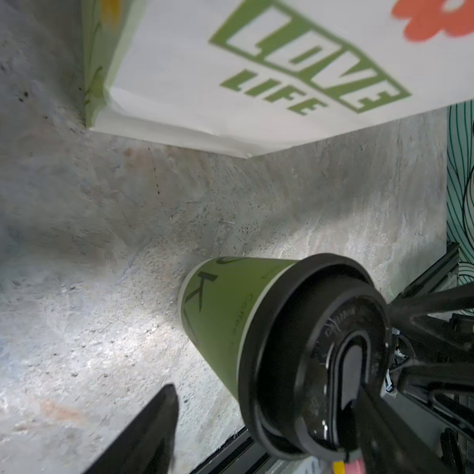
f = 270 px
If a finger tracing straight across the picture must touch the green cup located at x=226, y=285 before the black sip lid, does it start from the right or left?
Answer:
left
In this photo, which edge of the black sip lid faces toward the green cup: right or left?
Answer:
left
